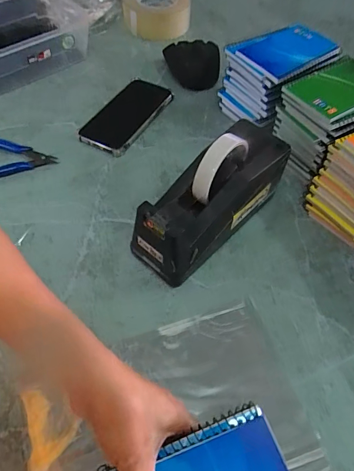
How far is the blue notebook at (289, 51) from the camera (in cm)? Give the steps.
Opposite edges: (225, 52), (339, 48)
Real size parallel to the image plane ≈ 16.6 cm
Apparent size = √((339 - 225)² + (52 - 48)²) = 114 px
Focal length ≈ 370 px
Depth = focal length · real size / apparent size = 370 · 16.6 / 114 = 53.9 cm
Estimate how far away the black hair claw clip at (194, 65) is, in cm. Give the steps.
Opposite edges: (163, 57), (220, 57)
Real size parallel to the image plane ≈ 10.1 cm
Apparent size = 220 - 163 = 57 px
Depth = focal length · real size / apparent size = 370 · 10.1 / 57 = 65.6 cm
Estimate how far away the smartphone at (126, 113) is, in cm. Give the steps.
Opposite edges: (96, 148), (159, 85)
Real size parallel to the image plane ≈ 14.1 cm
Apparent size = √((159 - 96)² + (148 - 85)²) = 89 px
Depth = focal length · real size / apparent size = 370 · 14.1 / 89 = 58.6 cm
